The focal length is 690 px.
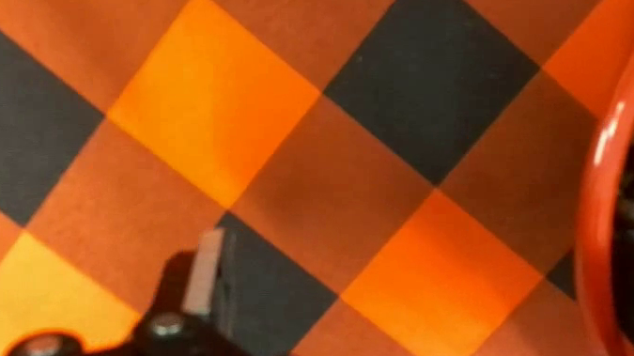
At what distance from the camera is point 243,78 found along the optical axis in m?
0.178

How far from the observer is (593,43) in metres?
0.178

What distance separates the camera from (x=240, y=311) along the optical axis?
0.195 m

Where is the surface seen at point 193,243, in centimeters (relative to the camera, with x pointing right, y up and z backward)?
(-3.4, -1.8, -18.9)

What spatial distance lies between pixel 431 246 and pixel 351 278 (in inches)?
0.94

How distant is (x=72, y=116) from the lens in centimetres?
17.9

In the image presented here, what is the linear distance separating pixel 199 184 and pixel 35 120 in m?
0.046

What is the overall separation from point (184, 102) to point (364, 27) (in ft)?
0.165

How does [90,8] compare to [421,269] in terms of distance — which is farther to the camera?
[421,269]

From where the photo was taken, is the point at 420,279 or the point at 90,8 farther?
the point at 420,279

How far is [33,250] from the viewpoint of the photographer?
188 mm

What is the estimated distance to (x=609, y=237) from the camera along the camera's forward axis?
0.509 feet

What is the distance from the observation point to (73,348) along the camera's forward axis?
0.106 metres

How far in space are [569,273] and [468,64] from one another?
66mm

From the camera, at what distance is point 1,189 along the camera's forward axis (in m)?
0.183

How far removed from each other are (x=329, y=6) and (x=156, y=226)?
0.246ft

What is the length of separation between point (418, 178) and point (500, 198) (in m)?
0.023

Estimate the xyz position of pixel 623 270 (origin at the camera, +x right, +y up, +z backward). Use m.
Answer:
(0.069, -0.021, -0.159)

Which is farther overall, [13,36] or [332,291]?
[332,291]

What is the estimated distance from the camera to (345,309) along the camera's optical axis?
0.196 m

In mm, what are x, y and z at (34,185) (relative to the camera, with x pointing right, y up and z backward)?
(-76, -2, -183)
